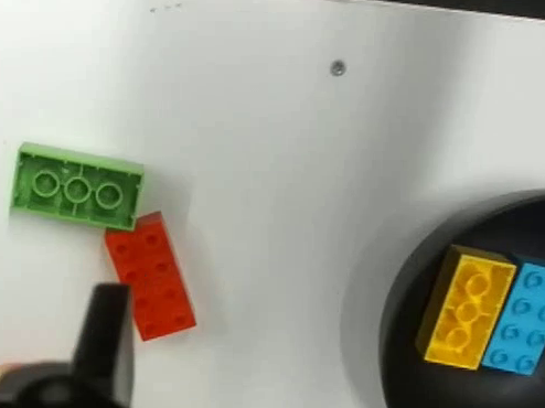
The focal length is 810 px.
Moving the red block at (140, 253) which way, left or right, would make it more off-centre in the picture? left
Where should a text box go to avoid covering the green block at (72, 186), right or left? right
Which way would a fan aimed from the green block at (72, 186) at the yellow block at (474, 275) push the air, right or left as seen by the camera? right
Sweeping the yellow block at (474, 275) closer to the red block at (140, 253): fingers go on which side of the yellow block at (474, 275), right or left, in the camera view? right
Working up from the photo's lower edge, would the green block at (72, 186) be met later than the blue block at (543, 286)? yes
